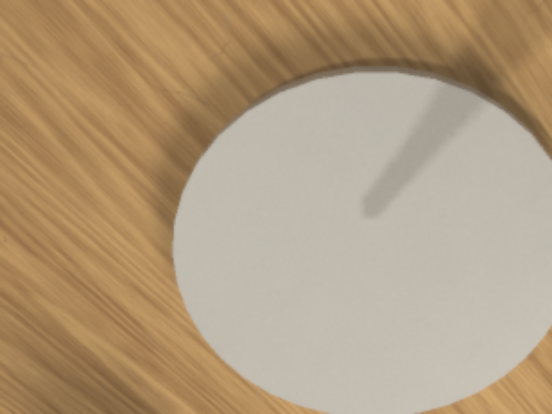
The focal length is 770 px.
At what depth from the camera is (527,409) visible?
0.617 ft

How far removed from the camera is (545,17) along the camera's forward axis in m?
0.144

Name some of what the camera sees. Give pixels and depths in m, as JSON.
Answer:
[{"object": "coaster", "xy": [373, 242], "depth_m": 0.165}]

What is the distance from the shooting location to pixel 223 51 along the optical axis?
0.154 meters

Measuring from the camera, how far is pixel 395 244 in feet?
0.541

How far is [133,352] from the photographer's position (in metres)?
0.190

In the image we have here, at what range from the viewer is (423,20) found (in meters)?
0.147

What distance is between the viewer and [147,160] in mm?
166
